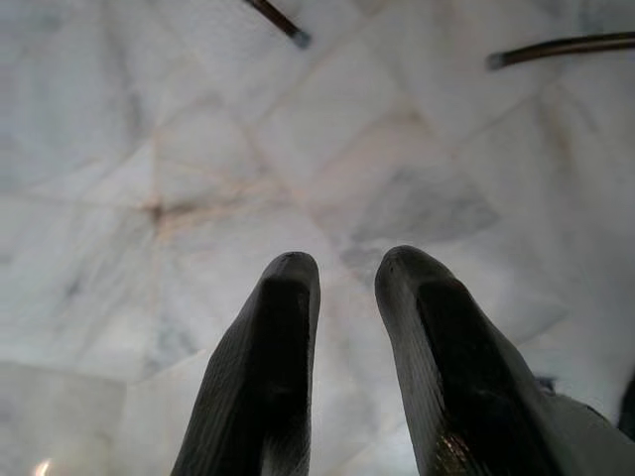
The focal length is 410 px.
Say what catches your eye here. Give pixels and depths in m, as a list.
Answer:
- marble floor [150, 118]: 0.804 m

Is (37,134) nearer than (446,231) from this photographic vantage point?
No

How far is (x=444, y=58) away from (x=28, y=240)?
930 mm

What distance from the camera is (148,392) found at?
0.753 metres

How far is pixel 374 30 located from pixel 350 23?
0.050 m

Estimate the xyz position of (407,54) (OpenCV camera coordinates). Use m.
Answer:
(0.178, -0.372, 0.806)

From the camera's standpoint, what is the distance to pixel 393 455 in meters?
0.666

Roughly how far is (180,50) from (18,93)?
0.369 m

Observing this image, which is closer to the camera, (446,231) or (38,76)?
(446,231)

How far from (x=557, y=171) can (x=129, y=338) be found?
884 millimetres

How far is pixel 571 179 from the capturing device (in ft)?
2.514

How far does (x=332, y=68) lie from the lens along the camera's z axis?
2.598 ft

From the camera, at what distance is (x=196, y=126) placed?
0.790m

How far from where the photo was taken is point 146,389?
2.472 ft

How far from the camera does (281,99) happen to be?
78.0cm

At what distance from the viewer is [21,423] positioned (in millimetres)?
806

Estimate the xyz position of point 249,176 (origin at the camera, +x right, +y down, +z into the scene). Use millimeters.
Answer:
(-132, -117, 760)
